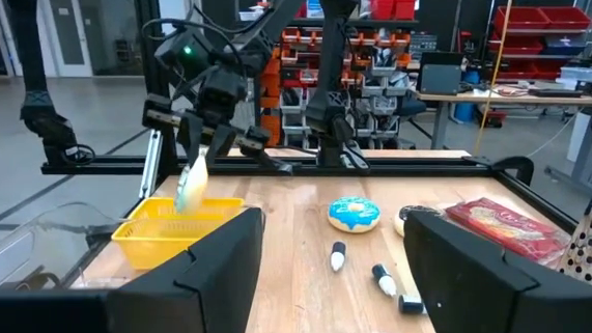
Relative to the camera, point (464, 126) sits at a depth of 398.5 cm.
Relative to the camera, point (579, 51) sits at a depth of 368.4 cm.
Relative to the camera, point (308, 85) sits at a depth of 234.1 cm.
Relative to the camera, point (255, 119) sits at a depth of 274.8 cm.
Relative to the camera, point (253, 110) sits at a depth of 274.4 cm.
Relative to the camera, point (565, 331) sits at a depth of 4.8 cm.
